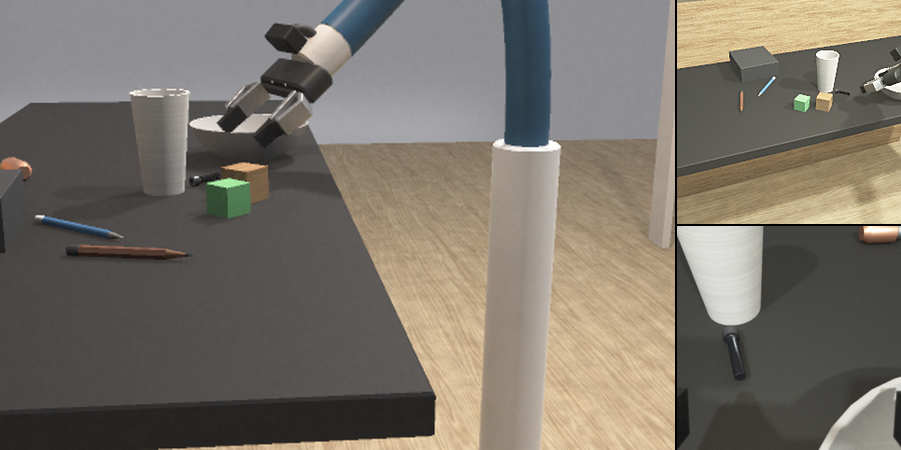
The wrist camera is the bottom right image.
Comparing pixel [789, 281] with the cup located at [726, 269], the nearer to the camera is the cup located at [726, 269].
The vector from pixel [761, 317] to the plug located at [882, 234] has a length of 17.9 cm.
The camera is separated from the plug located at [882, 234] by 30.1 cm.
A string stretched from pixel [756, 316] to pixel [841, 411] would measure 10.6 cm.
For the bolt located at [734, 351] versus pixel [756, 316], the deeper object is pixel [756, 316].
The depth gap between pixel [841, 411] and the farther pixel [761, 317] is 5.9 cm.
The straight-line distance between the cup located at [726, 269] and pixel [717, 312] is 4.4 cm.
